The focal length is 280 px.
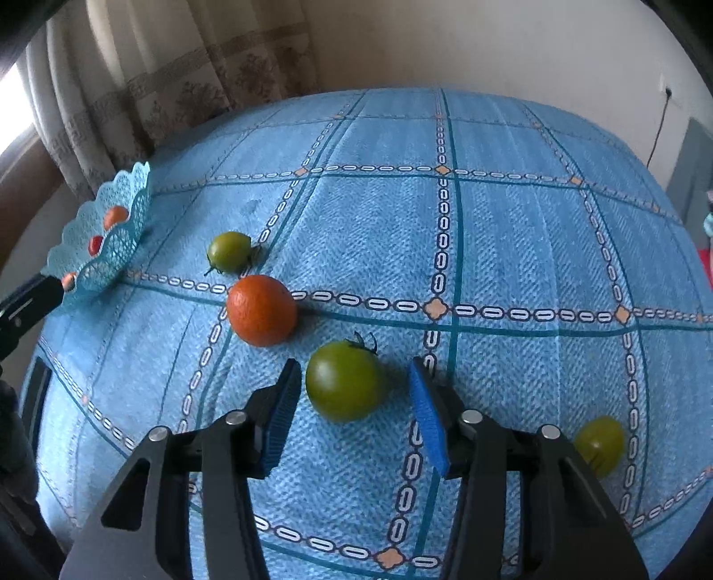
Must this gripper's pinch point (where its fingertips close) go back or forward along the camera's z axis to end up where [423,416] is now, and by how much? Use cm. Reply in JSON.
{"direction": "back", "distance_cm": 3.7}

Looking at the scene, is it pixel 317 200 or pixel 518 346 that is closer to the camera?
pixel 518 346

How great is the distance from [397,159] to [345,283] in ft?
0.445

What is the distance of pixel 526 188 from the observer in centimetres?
17.7

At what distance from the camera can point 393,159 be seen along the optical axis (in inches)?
8.70

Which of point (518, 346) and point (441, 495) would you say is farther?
point (518, 346)

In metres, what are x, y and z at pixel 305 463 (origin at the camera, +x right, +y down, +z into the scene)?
(-0.022, 0.079, 0.110)

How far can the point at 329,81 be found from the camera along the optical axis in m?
0.851

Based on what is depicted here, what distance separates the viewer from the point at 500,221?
0.165 meters

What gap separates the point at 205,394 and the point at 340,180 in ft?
0.617

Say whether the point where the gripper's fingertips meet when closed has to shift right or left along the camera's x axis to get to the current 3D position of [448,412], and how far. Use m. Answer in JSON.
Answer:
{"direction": "right", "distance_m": 0.030}

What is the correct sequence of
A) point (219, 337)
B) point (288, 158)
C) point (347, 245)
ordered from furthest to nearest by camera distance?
point (288, 158)
point (347, 245)
point (219, 337)

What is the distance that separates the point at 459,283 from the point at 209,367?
15.4 cm

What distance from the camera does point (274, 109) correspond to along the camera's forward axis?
0.369m

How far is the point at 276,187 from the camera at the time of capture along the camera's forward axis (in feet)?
0.749

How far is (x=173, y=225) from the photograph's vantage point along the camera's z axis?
0.745ft

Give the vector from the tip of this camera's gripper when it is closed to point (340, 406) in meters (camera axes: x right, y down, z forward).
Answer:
(-0.006, 0.007, -0.027)

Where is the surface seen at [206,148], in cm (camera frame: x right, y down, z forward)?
(-21.6, -21.4, 31.8)

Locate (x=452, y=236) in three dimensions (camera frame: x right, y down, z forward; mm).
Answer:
(63, -37, 165)

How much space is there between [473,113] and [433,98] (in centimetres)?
7.7

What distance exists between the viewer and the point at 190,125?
47.3 centimetres

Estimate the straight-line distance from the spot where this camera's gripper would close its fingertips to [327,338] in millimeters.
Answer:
25

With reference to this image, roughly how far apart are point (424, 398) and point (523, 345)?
0.223 ft

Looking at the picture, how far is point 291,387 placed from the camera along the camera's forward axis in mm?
102

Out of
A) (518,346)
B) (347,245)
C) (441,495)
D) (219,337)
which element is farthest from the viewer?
(347,245)

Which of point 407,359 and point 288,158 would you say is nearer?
point 407,359

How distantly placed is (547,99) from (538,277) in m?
1.068
